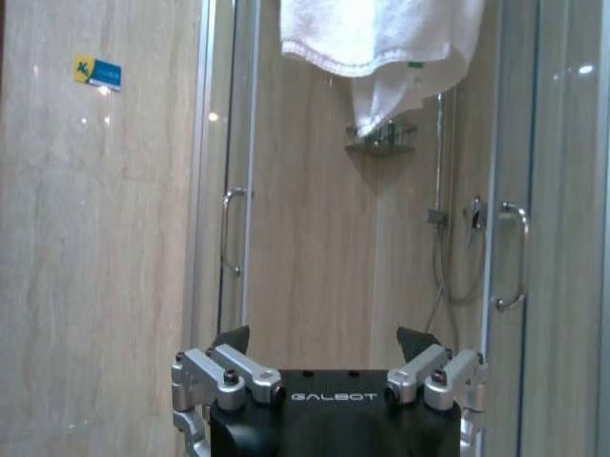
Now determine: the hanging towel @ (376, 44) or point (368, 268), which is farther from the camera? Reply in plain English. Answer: Between the hanging towel @ (376, 44) and point (368, 268), the one lying at greater depth is point (368, 268).
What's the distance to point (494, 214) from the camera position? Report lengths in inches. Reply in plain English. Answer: In this image, the depth of point (494, 214) is roughly 22.7 in.
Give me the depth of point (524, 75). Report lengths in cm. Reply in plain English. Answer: From the lens, point (524, 75) is about 57.6 cm away.
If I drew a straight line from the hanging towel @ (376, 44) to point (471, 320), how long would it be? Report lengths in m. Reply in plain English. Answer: Point (471, 320) lies at a distance from the hanging towel @ (376, 44) of about 0.811 m.
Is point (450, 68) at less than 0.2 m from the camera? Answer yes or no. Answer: no
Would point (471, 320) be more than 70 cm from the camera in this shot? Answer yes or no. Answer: yes
